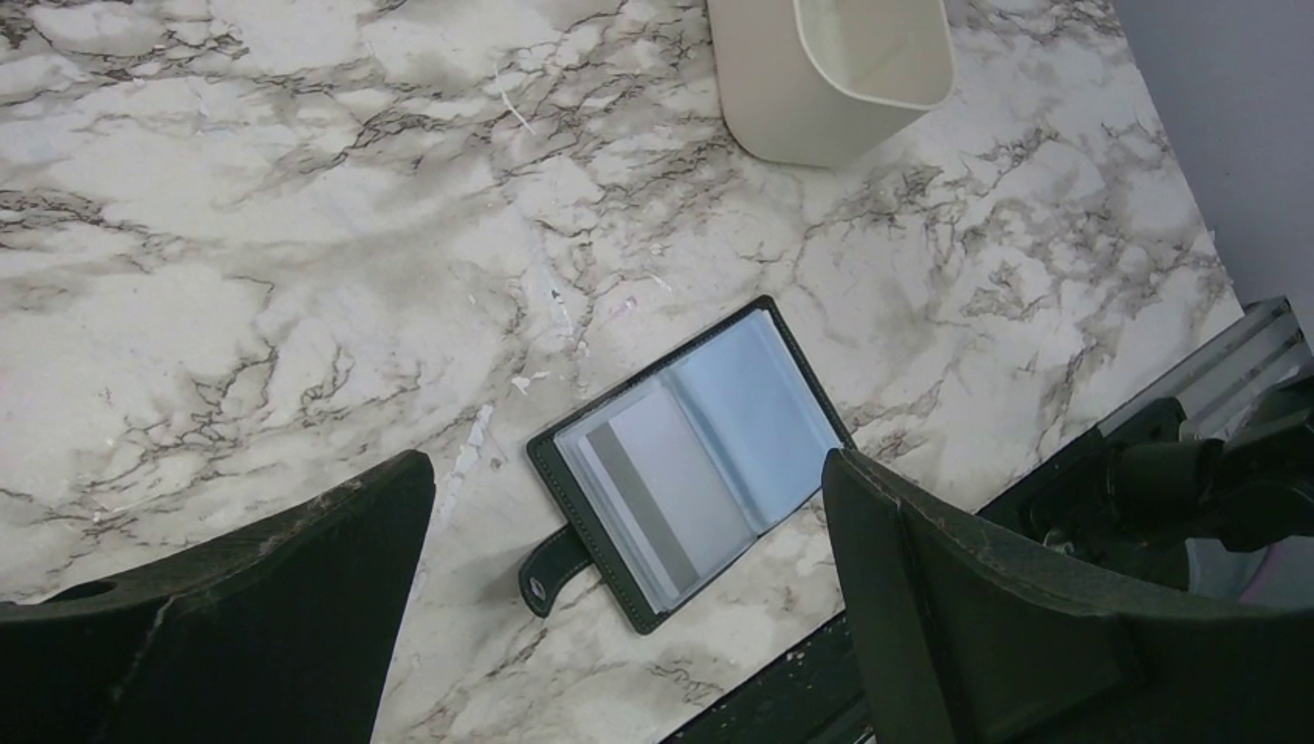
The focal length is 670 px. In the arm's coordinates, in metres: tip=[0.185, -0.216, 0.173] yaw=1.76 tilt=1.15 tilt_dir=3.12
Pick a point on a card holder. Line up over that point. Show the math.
Card holder: at (677, 465)
Where the gripper would land: (489, 501)
Offset right in the picture ≈ 0.085 m
Offset up in the picture ≈ 0.018 m
Picture right, in the arm's axes = (cos(yaw), sin(yaw)) = (cos(1.76), sin(1.76)) = (-0.188, 0.982)
Picture up, in the arm's axes = (-sin(yaw), cos(yaw)) = (-0.982, -0.188)
Move = offset right × picture right + offset up × picture up = 0.085 × (-0.188, 0.982) + 0.018 × (-0.982, -0.188) = (-0.034, 0.080) m
Target = tip + move = (0.185, -0.216) + (-0.034, 0.080) = (0.151, -0.136) m
Length of the move = √((-0.034)² + 0.080²) = 0.087 m
Lined up before the move (within 0.02 m)? 0.087 ≥ 0.02, so no
